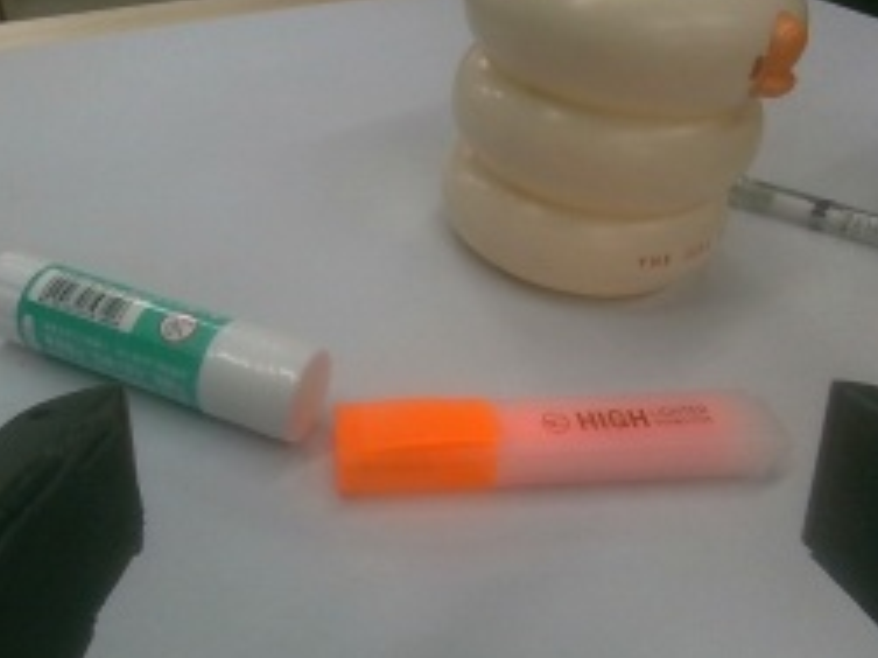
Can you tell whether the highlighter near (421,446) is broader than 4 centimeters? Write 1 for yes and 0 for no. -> 0
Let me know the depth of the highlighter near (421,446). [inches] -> 7.2 inches
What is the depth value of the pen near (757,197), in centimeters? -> 31.1 centimeters
